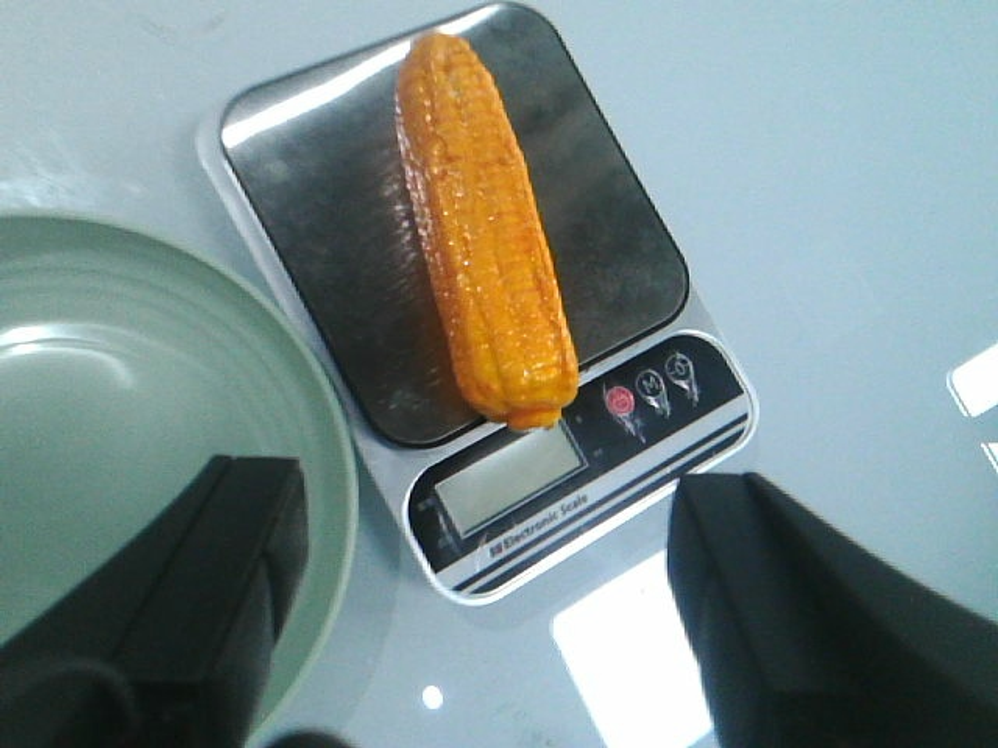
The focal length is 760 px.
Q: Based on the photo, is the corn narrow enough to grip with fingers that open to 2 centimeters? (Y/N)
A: N.
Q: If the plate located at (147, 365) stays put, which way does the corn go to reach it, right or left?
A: Left.
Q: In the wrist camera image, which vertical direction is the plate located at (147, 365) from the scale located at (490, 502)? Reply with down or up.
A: Up.
